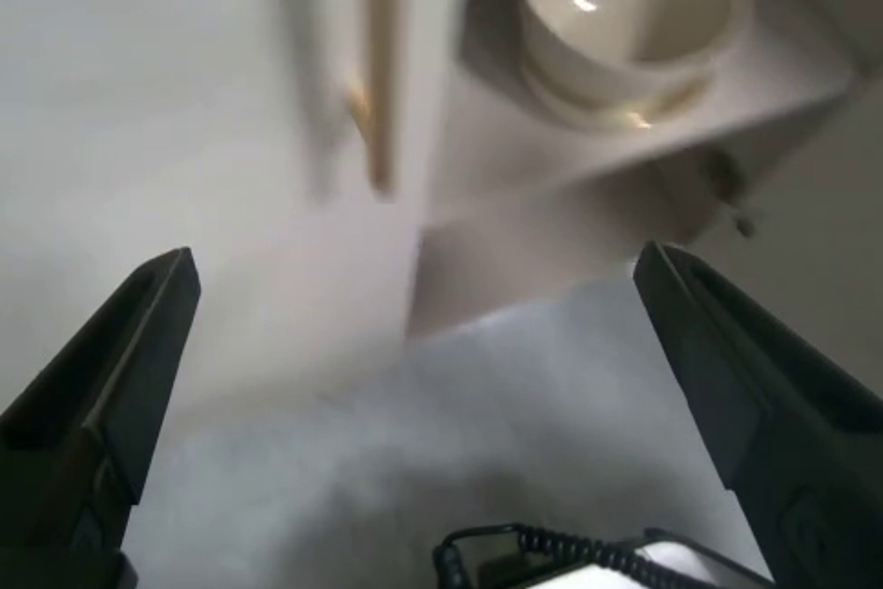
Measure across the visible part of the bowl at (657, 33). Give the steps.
Actual size ≈ 14.0 cm
Endpoints: (522, 33), (741, 33)
Apparent size = 741 - 522 = 219 px
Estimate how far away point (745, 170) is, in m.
0.59
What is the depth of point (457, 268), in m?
0.71
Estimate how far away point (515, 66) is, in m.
0.45
